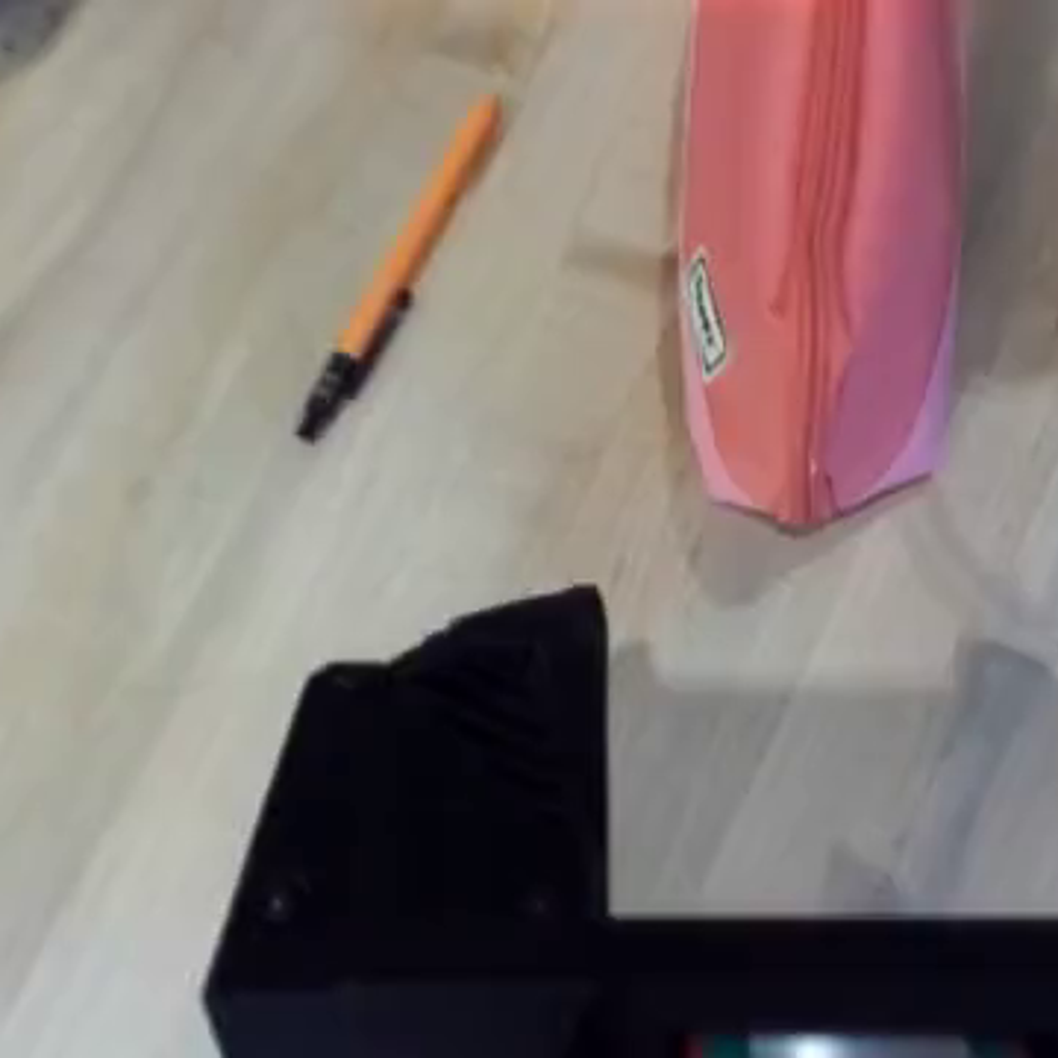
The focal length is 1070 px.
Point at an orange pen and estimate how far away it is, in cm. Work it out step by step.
Location: (404, 265)
Edges: (305, 440), (499, 97)
Apparent span = √((499 − 305)² + (440 − 97)²) = 394 px
Actual span ≈ 14.6 cm
Distance = focal length × actual span ÷ apparent span = 1070 × 14.6 ÷ 394 = 39.6 cm
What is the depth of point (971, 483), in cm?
34.7
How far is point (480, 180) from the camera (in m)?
0.396
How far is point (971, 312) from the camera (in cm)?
36.0
